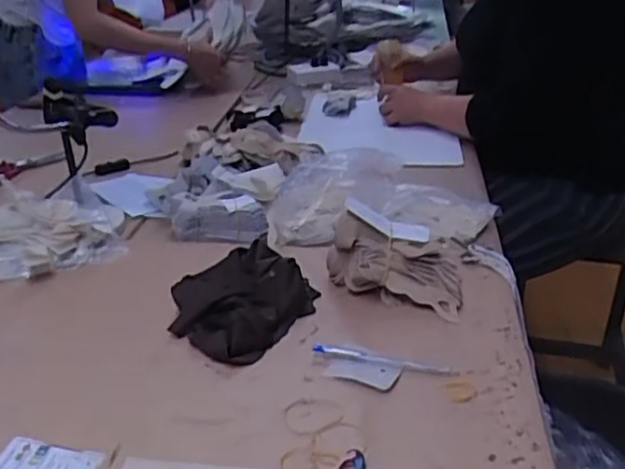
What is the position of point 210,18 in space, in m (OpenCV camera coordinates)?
(-0.266, -0.565, 1.708)

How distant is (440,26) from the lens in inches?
84.35

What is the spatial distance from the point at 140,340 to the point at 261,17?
1.627 metres

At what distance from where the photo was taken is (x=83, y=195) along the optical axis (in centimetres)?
95.2

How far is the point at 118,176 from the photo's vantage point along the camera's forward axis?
1149 mm

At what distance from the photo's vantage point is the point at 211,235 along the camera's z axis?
894mm

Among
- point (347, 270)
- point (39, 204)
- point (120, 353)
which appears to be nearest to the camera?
point (120, 353)

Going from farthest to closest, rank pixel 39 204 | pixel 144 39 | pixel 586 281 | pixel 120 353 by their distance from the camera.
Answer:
pixel 586 281 > pixel 144 39 > pixel 39 204 > pixel 120 353

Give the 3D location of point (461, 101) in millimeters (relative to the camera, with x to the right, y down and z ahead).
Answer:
(309, -275, 1364)

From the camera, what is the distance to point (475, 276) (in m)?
0.764

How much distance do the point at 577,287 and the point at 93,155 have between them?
5.065 ft

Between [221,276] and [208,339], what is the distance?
4.56 inches

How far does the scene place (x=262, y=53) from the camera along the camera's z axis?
206.3 cm

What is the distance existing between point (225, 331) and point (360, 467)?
0.204m

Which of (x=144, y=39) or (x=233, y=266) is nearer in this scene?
(x=233, y=266)

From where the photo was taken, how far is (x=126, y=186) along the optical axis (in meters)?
1.095

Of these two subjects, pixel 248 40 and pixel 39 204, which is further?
pixel 248 40

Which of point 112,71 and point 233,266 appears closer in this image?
point 233,266

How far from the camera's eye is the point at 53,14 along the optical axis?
5.207ft

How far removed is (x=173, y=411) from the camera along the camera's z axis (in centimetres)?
58.0

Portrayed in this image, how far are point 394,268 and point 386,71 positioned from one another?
2.662 feet

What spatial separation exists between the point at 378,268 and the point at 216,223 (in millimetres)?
274

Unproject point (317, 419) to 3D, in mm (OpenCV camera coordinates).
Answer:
(4, 161, 576)
